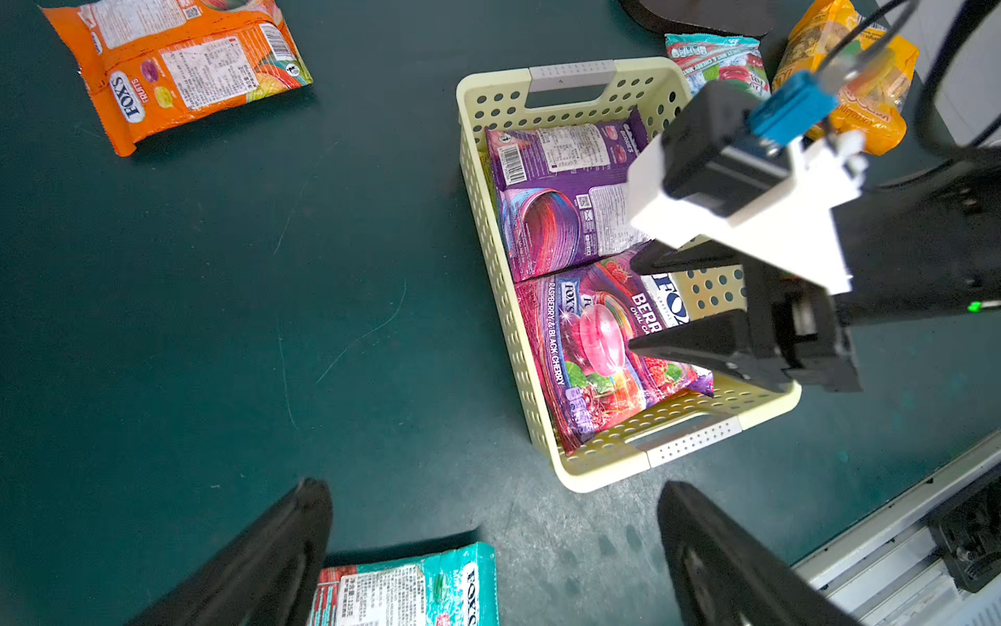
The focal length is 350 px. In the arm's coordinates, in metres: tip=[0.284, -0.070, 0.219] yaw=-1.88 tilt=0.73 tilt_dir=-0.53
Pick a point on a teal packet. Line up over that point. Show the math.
Teal packet: pixel (405, 586)
Going straight down, the gripper lands at: (447, 429)
Error right in the picture ≈ -0.028 m
Error up in the picture ≈ -0.097 m
Picture right, in the arm's axes = (cos(yaw), sin(yaw)) = (cos(-1.88), sin(-1.88)) = (-0.304, -0.953)
Picture up, in the arm's axes = (-sin(yaw), cos(yaw)) = (0.953, -0.304)
Move = error right × picture right + error up × picture up = -0.028 × (-0.304, -0.953) + (-0.097) × (0.953, -0.304) = (-0.084, 0.056) m
New position = tip + move = (0.284, -0.070) + (-0.084, 0.056) = (0.200, -0.014) m
Length of the move = √((-0.084)² + 0.056²) = 0.101 m
Lined up before the move (within 0.02 m)? 0.101 ≥ 0.02, so no
